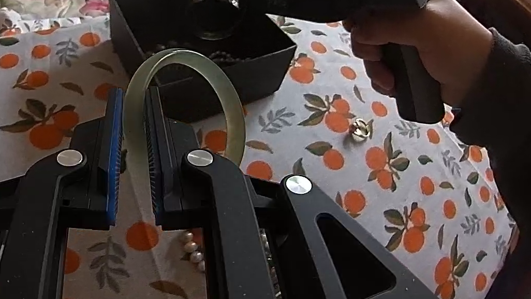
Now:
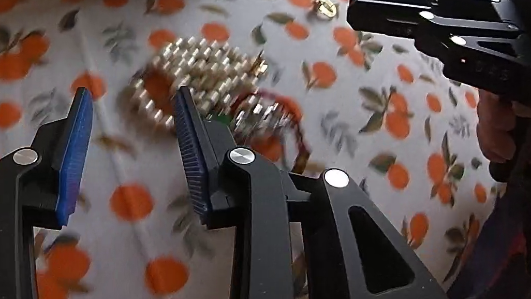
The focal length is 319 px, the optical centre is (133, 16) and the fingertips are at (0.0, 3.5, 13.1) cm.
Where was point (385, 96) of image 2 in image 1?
[407, 213]
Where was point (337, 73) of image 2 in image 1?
[366, 199]
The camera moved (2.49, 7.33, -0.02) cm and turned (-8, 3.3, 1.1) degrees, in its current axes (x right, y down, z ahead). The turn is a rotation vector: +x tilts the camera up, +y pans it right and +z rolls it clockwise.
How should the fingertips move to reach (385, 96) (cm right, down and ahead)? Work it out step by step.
Match in image 1: (407, 213)
Lens distortion: too large to triangulate
Depth by eye ≈ 18.1 cm
Right of the camera ≈ 19.2 cm
Down from the camera ≈ 6.0 cm
From the fingertips = (right, down, depth) - fingertips = (19.2, 6.0, 18.1) - (0.0, 3.5, 13.1) = (19.2, 2.5, 5.0) cm
Between the fingers? no
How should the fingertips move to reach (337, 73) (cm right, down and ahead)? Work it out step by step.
Match in image 1: (366, 199)
Lens distortion: too large to triangulate
Depth by eye ≈ 19.8 cm
Right of the camera ≈ 15.0 cm
Down from the camera ≈ 4.2 cm
From the fingertips = (right, down, depth) - fingertips = (15.0, 4.2, 19.8) - (0.0, 3.5, 13.1) = (15.0, 0.7, 6.7) cm
Between the fingers? no
